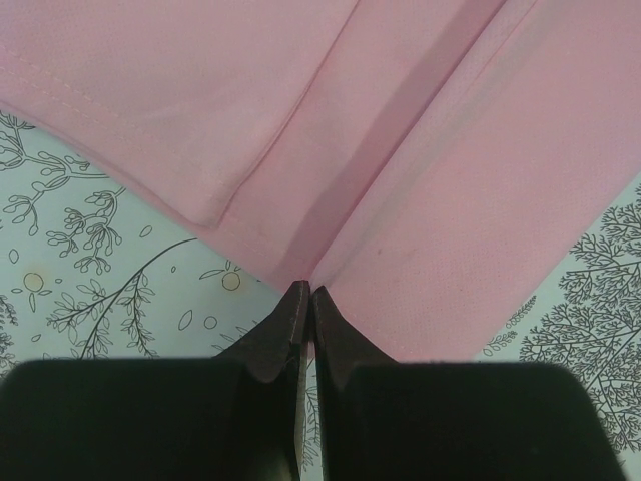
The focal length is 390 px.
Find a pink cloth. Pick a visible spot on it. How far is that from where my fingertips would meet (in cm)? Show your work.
Where the fingertips would meet: pixel (309, 291), depth ~ 14.9 cm
Pink cloth: pixel (413, 155), depth ~ 15.3 cm
Ahead = object depth - fingertip depth = 15.3 - 14.9 = 0.4 cm
Right of the fingertips ~ 4.1 cm
Down from the fingertips ~ -5.2 cm
Total distance = sqrt(ahead**2 + right**2 + down**2) = sqrt(0.4**2 + 4.1**2 + (-5.2)**2) = 6.6 cm
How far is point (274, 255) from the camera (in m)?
0.166
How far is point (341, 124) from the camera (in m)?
0.154
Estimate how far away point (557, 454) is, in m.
0.029
